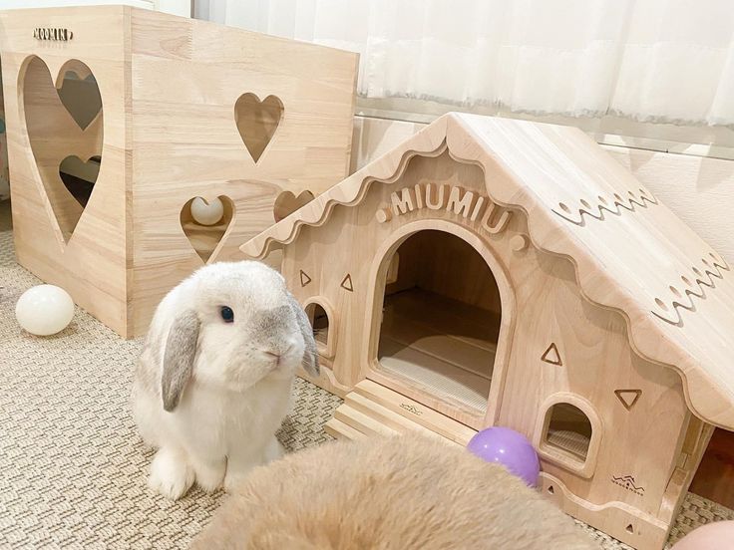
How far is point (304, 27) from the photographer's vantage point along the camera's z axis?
5.46ft

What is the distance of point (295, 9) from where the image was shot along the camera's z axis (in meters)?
1.71

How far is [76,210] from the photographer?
153 cm

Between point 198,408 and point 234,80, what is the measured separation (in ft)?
2.38

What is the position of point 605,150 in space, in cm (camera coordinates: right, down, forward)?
(48, -25, 121)

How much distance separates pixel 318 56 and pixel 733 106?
2.78 feet

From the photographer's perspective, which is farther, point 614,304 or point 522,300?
point 522,300

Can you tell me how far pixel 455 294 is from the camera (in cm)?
168

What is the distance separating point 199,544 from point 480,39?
1.16 meters

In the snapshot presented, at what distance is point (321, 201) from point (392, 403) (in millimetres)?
373

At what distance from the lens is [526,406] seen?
909 millimetres

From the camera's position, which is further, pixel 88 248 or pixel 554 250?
pixel 88 248

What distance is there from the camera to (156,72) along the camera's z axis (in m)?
1.10

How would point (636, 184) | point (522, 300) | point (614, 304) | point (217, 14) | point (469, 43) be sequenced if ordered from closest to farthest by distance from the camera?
1. point (614, 304)
2. point (522, 300)
3. point (636, 184)
4. point (469, 43)
5. point (217, 14)

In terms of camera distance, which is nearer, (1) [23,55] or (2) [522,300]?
(2) [522,300]

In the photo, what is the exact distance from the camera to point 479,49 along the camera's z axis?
1.33 m

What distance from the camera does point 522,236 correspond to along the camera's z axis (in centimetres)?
86

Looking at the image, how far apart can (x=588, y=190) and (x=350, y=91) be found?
763 millimetres

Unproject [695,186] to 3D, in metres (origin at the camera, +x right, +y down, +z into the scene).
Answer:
(0.61, -0.16, 1.12)

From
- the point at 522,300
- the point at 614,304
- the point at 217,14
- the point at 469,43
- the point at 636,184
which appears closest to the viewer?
the point at 614,304

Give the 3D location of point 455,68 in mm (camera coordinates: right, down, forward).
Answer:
(203, -475, 1379)

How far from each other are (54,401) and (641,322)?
933mm

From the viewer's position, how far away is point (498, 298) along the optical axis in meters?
1.57
